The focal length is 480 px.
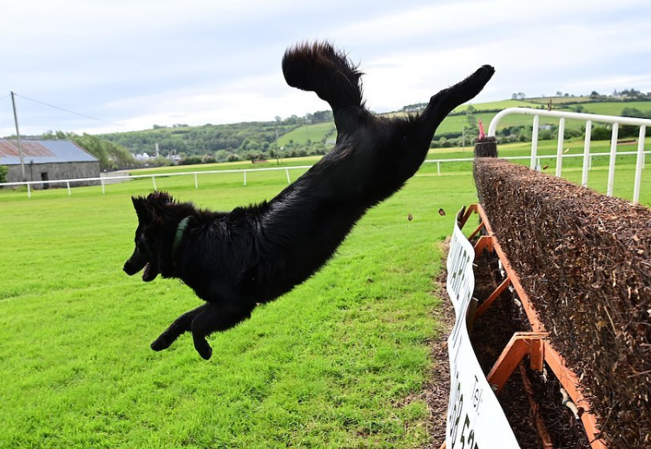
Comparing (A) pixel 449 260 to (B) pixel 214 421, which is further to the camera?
(A) pixel 449 260

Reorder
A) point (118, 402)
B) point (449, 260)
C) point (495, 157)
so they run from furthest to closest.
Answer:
1. point (495, 157)
2. point (449, 260)
3. point (118, 402)

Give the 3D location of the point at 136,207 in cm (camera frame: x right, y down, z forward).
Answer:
(-119, -10, 300)

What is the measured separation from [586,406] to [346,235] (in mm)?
1554

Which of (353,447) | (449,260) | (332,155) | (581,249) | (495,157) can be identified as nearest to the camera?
(581,249)

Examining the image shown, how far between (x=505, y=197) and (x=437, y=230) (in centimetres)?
598

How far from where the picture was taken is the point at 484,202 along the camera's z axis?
21.6ft

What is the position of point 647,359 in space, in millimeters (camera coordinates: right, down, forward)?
(1023, 428, 1515)

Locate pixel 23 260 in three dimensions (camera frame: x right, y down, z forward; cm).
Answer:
(-651, 77, 1025)

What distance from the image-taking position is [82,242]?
1186cm

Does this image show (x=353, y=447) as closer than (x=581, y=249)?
No

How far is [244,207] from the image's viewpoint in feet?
10.5

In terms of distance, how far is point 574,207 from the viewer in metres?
2.35

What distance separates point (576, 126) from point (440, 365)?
364cm

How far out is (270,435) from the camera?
12.2 feet

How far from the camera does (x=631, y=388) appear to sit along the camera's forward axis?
1685mm

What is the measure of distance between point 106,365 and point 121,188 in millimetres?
22968

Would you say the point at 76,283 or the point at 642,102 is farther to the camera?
the point at 76,283

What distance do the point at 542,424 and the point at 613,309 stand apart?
1.74 metres

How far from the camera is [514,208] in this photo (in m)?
4.01

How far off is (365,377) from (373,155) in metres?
2.40

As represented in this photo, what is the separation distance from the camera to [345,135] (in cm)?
304

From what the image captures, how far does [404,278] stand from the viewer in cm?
711
